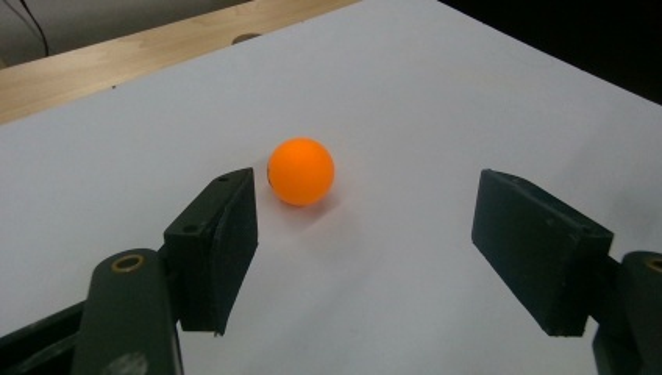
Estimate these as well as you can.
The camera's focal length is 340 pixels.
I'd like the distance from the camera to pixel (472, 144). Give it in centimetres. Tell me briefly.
In this image, the depth of pixel (472, 144) is roughly 27.3 cm.
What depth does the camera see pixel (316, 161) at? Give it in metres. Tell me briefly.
Pixel (316, 161) sits 0.193 m from the camera.
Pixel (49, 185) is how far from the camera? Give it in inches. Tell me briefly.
Relative to the camera, pixel (49, 185) sits at a depth of 7.9 in.
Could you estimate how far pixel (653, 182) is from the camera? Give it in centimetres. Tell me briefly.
The distance between the lens and pixel (653, 182) is 27.2 cm.
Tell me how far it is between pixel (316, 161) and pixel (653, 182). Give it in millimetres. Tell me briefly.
Measured in 3D, the distance from pixel (316, 161) to pixel (653, 182) is 282 mm.
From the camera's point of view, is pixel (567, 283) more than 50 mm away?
yep
